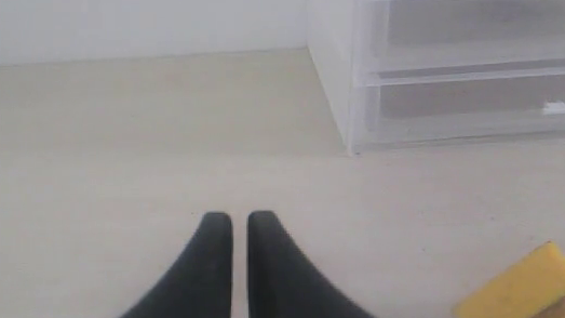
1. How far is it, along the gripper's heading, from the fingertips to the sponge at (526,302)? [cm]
approximately 14.5 centimetres
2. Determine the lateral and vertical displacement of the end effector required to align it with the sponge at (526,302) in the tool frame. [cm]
right 15.7 centimetres and down 12.5 centimetres
